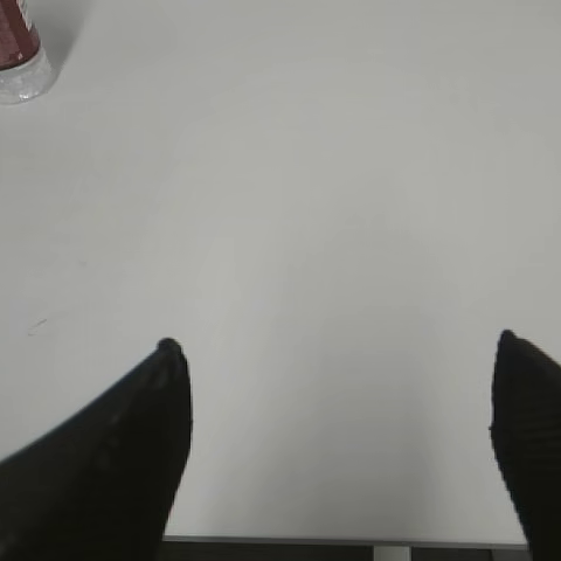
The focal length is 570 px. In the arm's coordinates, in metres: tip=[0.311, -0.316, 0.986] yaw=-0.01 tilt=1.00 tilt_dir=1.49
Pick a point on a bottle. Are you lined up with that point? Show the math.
Bottle: at (12, 70)
Spot straight below the gripper: (291, 529)
Gap right in the picture ≈ -0.221 m
Gap up in the picture ≈ 0.316 m
Picture right, in the arm's axes = (cos(yaw), sin(yaw)) = (cos(-0.01), sin(-0.01)) = (1.000, -0.010)
Picture up, in the arm's axes = (-sin(yaw), cos(yaw)) = (0.010, 1.000)
Move = gap right · picture right + gap up · picture up = -0.221 · (1.000, -0.010) + 0.316 · (0.010, 1.000) = (-0.218, 0.318) m
Goal = tip + move = (0.311, -0.316) + (-0.218, 0.318) = (0.093, 0.002) m
Length of the move = √((-0.218)² + 0.318²) = 0.386 m
Lined up (within 0.02 m)? 0.386 ≥ 0.02, so no
